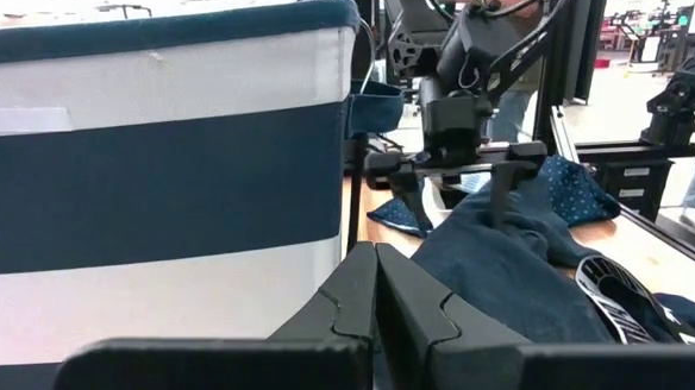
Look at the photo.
### Estimate the distance between the camera and pixel <202, 263>. (Unit: inches)
7.1

### Is pixel <275, 206> nearer the camera than pixel <114, 114>, or is it the reverse?
pixel <114, 114>

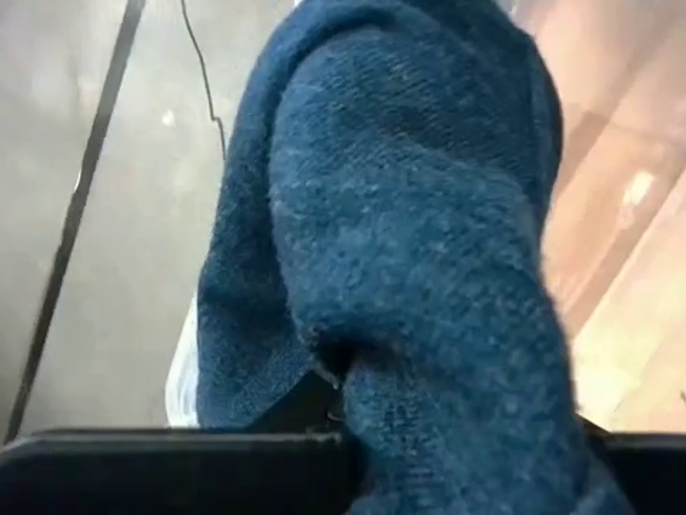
### Estimate the distance between the camera and pixel <152, 211>. (Unit: inches)
61.0

### Is pixel <143, 37> nearer the camera than pixel <559, 268>, or is it the reverse?
pixel <559, 268>

